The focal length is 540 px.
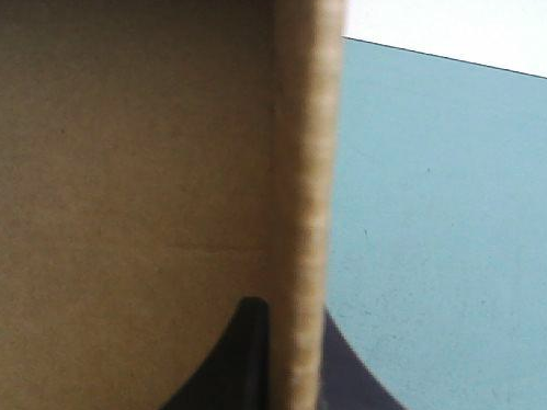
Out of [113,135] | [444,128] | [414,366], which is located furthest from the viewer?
[444,128]

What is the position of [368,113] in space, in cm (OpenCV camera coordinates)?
(9.3, -8.9, 52.6)

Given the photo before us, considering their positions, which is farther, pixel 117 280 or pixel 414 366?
pixel 414 366

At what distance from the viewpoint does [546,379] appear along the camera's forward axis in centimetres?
41.2

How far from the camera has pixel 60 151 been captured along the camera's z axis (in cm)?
16.7

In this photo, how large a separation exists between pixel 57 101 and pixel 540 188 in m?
0.45

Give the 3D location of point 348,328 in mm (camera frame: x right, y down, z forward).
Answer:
(58, 96, 425)

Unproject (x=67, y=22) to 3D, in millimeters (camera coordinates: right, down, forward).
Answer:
(-62, -55, 164)

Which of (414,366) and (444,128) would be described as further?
(444,128)

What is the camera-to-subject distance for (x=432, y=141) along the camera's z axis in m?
0.51

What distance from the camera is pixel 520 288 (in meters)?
0.45

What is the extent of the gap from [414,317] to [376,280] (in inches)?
1.62

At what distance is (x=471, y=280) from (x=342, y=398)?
400mm

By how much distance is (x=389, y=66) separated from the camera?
55.5 centimetres

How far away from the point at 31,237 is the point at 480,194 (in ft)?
1.35

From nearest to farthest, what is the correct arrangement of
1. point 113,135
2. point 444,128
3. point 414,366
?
point 113,135
point 414,366
point 444,128

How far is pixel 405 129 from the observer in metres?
0.52

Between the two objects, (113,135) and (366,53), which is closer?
(113,135)

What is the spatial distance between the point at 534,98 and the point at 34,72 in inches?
20.04

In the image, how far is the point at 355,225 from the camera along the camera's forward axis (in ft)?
1.53

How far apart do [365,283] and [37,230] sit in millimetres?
315

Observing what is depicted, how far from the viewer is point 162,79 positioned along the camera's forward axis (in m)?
0.17

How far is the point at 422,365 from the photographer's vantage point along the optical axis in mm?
414
